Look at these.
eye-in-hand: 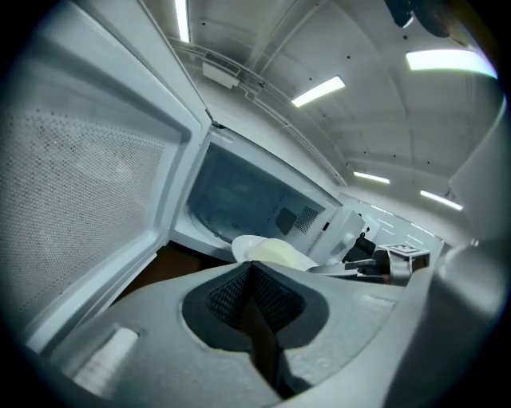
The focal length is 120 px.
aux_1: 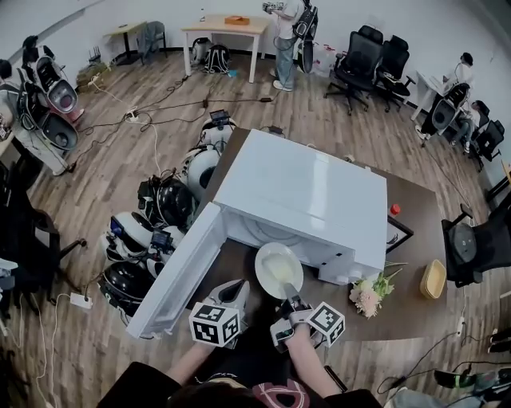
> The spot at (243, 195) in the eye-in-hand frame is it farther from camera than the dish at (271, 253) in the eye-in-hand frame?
yes
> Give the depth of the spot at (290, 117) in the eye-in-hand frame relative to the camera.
293.1 centimeters
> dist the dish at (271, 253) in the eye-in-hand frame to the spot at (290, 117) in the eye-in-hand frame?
385.5 centimeters
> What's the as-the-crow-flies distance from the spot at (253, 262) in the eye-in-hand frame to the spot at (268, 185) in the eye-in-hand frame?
42.5 centimeters
